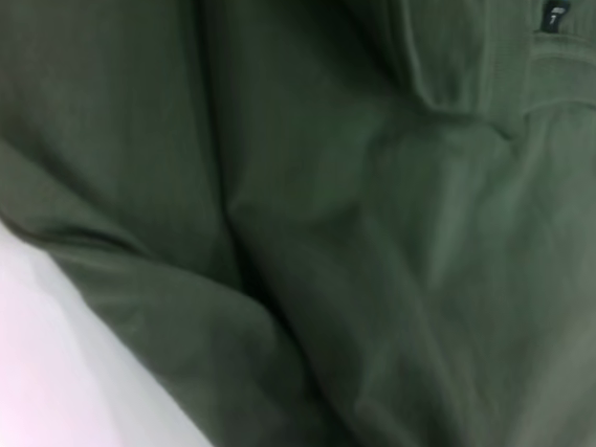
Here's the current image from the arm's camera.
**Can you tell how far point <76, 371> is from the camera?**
155 mm

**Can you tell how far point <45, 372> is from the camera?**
150 mm

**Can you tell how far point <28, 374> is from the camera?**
147 mm

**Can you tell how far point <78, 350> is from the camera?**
154 mm

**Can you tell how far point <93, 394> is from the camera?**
158 mm

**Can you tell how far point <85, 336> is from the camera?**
155 mm

